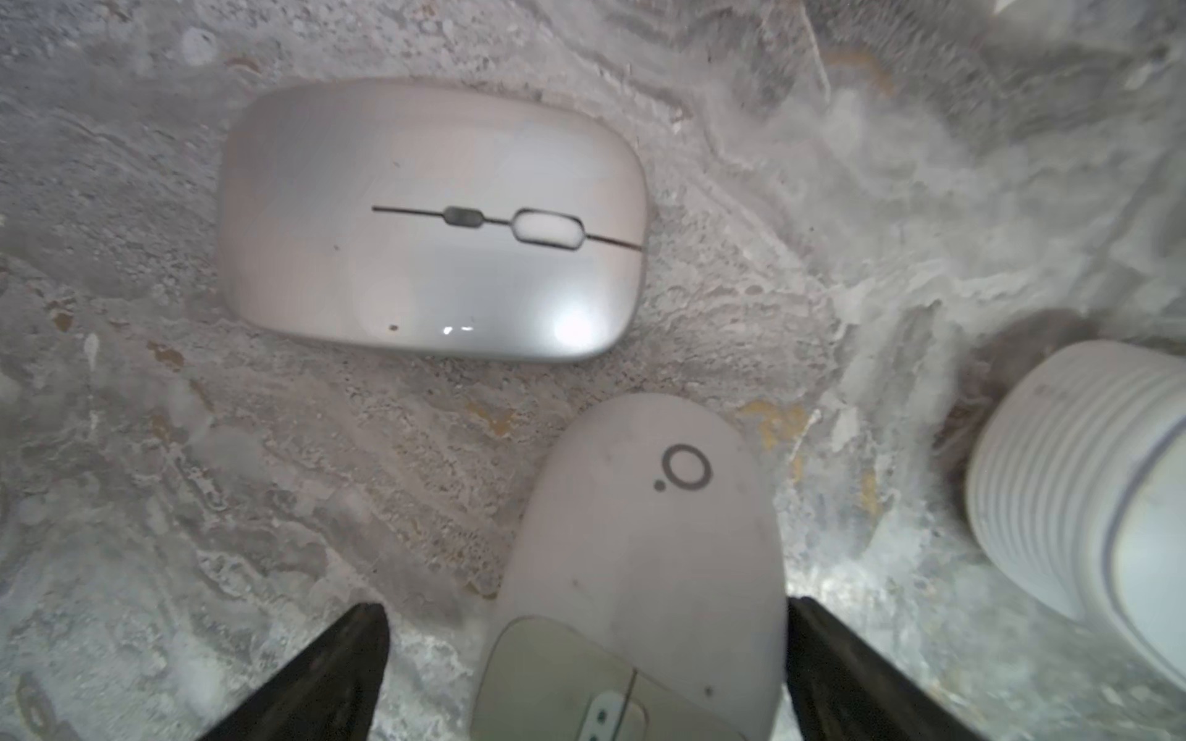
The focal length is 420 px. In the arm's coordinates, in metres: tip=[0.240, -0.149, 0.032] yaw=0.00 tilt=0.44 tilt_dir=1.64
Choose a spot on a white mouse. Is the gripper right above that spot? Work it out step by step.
White mouse: pixel (434, 220)
Going straight down, the gripper lands at: (583, 612)
Gap right in the picture ≈ -0.034 m
Gap up in the picture ≈ 0.084 m
Picture right, in the arm's axes = (cos(yaw), sin(yaw)) = (cos(0.00), sin(0.00)) = (1.000, 0.000)
Picture up, in the arm's axes = (-sin(yaw), cos(yaw)) = (0.000, 1.000)
Move = gap right × picture right + gap up × picture up = -0.034 × (1.000, 0.000) + 0.084 × (0.000, 1.000) = (-0.034, 0.084) m
New position = tip + move = (0.240, -0.149) + (-0.034, 0.084) = (0.206, -0.065) m
Length of the move = √((-0.034)² + 0.084²) = 0.091 m
Lined up (within 0.02 m)? 0.091 ≥ 0.02, so no
